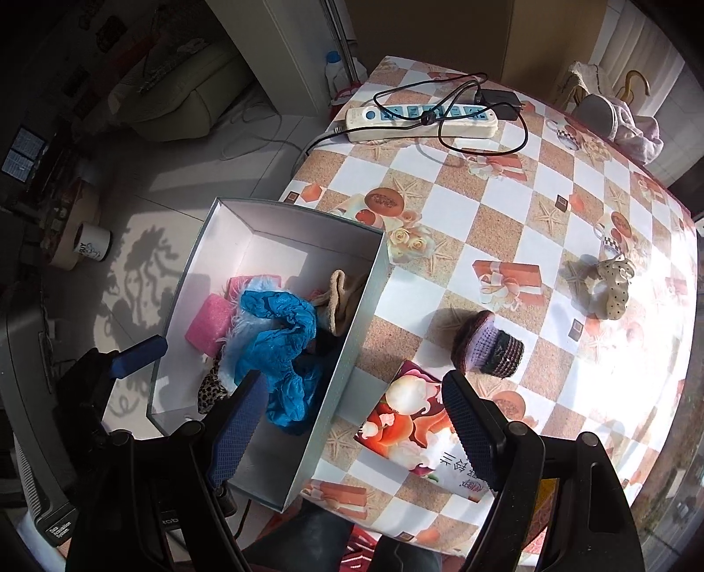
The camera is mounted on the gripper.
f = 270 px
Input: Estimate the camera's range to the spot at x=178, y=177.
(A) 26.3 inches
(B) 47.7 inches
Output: B
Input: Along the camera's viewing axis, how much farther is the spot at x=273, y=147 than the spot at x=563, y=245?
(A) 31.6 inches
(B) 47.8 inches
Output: A
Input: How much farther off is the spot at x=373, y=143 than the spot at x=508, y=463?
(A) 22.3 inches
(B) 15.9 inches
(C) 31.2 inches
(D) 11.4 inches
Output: D
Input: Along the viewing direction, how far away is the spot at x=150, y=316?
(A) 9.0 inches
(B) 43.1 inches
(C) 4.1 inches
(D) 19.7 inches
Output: B
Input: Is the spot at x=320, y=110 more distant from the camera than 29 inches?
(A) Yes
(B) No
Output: A
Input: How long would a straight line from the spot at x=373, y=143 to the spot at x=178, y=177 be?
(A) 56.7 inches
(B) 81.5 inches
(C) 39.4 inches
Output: A
